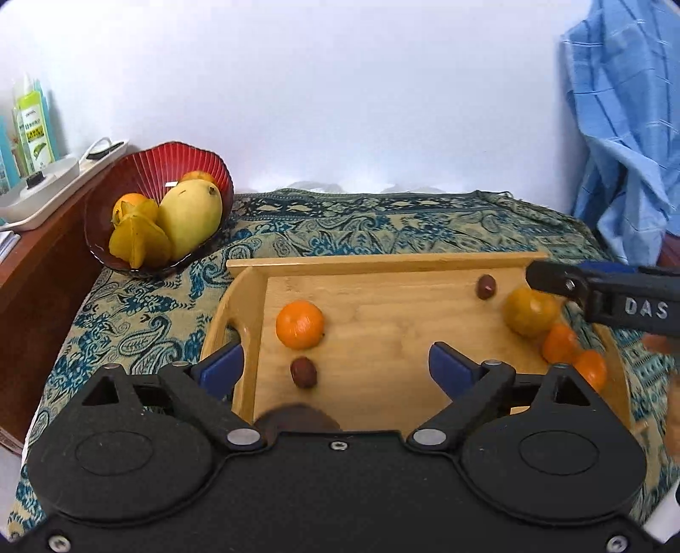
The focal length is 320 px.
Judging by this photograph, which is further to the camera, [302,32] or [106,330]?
[302,32]

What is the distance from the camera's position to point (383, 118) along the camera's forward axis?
52.4 cm

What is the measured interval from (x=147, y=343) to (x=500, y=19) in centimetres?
73.3

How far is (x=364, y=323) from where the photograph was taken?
28.3 centimetres

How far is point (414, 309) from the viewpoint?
0.977ft

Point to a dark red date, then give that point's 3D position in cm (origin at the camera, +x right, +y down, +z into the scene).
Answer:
[303, 372], at (-2.6, 7.7, 22.7)

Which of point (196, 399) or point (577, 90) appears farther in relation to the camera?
point (577, 90)

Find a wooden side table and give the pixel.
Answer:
(43,255)

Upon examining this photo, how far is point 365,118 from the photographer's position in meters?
0.522

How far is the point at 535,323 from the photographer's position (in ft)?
0.801

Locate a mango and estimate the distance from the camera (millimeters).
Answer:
(191, 217), 331 millimeters

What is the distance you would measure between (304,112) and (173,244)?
0.328m

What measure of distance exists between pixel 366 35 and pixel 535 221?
0.434 meters

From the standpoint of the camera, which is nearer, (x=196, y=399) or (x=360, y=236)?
(x=196, y=399)

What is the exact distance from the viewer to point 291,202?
486 mm

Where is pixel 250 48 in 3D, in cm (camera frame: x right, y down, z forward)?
(-14.8, -37.2, 42.7)

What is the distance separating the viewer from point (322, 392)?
0.231 meters

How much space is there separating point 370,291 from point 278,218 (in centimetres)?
19.7

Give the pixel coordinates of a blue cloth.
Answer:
(628, 127)

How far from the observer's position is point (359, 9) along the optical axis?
1.298ft

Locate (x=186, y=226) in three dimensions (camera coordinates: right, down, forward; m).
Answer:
(-0.174, -0.048, 0.333)

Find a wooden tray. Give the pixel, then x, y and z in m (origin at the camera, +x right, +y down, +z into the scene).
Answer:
[382, 259], at (0.046, -0.010, 0.329)

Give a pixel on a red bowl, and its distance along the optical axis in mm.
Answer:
(169, 166), 417 mm
